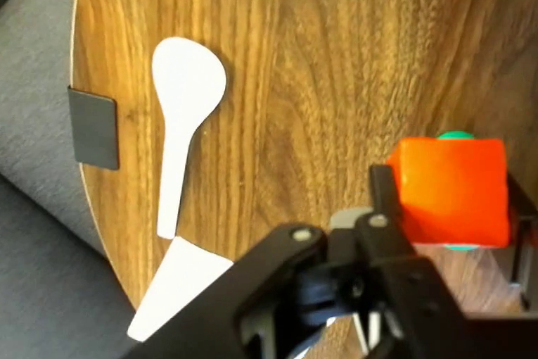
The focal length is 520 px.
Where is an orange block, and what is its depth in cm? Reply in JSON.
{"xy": [449, 169], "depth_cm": 14.3}
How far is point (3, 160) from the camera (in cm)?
118.1
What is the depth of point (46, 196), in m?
1.219
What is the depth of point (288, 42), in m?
0.257
